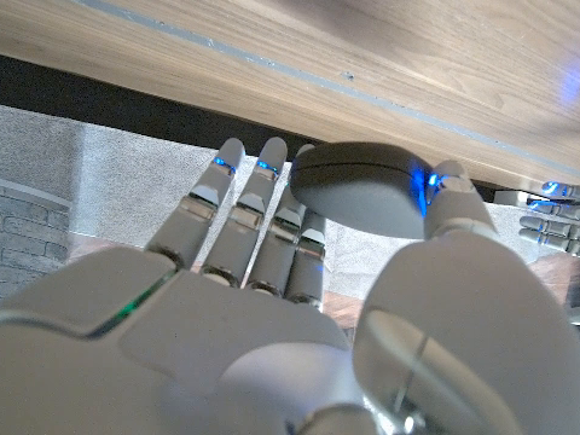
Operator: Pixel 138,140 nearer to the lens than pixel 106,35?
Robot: No
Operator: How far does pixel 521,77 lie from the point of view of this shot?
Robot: Roughly 0.23 metres from the viewpoint.
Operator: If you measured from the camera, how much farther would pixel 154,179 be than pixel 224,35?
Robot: My estimate is 0.20 metres.
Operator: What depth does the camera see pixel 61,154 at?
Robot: Looks like 0.43 metres.
